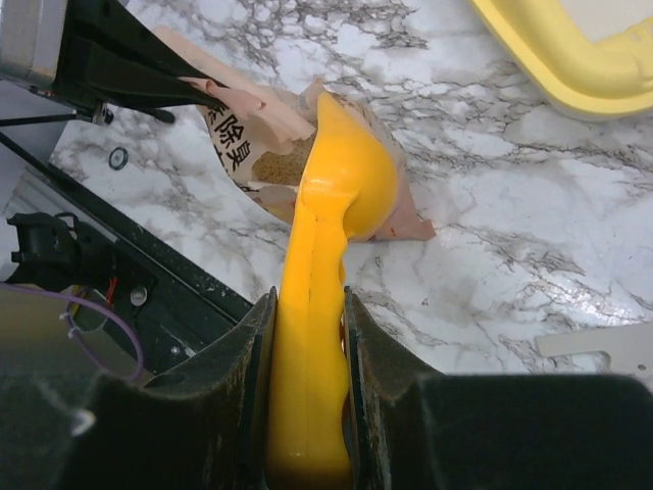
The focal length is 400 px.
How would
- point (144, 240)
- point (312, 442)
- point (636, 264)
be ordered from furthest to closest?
point (144, 240), point (636, 264), point (312, 442)

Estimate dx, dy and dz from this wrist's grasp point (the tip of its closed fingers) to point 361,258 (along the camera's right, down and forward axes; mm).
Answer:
(44, -6, 317)

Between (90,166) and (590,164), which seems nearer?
(590,164)

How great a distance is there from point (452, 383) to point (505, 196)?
0.429 meters

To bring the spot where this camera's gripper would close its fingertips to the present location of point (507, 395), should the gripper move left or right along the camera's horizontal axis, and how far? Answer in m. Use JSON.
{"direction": "right", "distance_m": 0.021}

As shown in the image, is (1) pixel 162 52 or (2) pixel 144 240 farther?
(2) pixel 144 240

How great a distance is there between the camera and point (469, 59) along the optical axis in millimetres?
456

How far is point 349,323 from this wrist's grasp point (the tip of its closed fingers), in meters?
0.041

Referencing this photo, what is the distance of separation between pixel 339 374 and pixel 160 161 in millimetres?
584

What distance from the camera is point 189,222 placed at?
0.567 m

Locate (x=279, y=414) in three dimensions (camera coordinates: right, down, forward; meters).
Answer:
(-0.013, 0.043, 0.101)

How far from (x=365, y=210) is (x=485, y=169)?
0.302 metres

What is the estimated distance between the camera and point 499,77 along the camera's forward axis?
1.447 ft

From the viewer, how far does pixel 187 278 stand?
0.554 metres

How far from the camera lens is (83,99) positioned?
23.2 cm

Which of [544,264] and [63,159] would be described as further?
[63,159]

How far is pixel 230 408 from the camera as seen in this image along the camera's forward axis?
6.8cm

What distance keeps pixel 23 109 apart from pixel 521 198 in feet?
2.591

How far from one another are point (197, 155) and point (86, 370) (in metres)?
0.358

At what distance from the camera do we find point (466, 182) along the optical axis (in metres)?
0.436

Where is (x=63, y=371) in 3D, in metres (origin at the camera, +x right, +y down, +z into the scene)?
(-0.405, 0.189, 0.605)

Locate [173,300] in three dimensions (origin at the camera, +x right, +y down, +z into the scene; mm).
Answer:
(-215, 74, 554)

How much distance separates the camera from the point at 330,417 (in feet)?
0.328

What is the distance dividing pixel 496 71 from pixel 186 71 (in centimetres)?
34.1

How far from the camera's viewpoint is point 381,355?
86 millimetres

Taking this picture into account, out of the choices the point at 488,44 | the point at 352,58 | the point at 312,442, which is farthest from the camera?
the point at 352,58

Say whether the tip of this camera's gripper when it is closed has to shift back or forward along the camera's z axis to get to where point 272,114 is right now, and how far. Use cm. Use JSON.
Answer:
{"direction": "forward", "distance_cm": 11.0}
